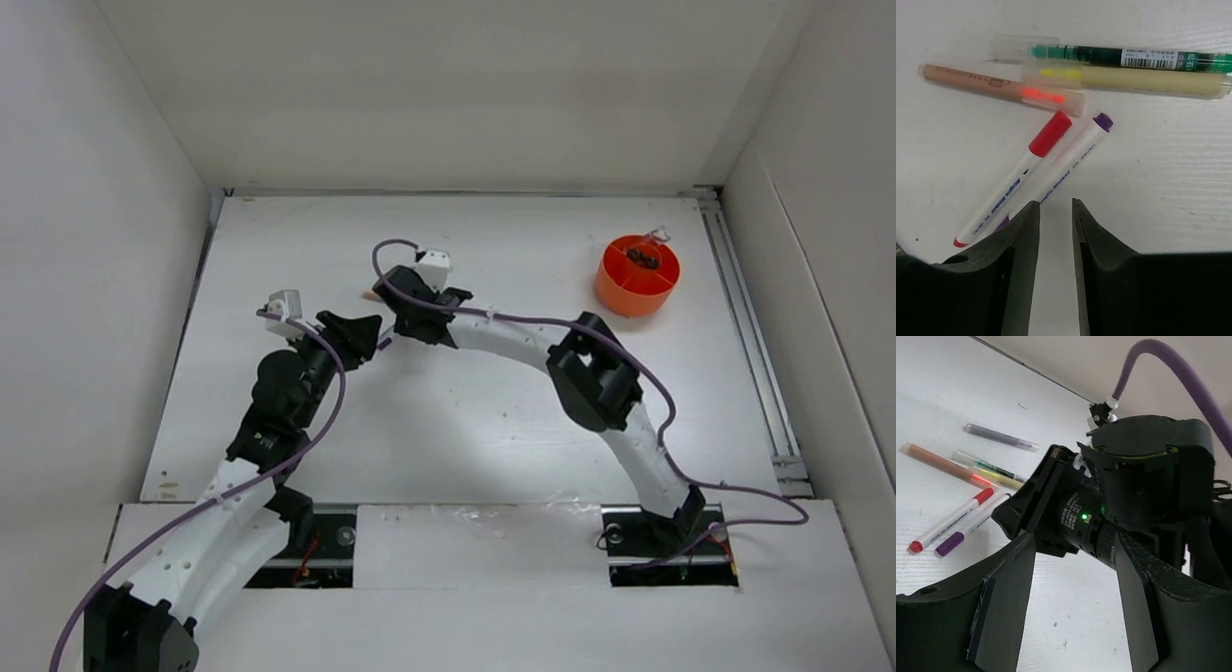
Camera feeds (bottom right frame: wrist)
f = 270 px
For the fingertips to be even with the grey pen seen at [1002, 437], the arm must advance 10.4in.
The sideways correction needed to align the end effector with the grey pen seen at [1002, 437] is 4.7in left.
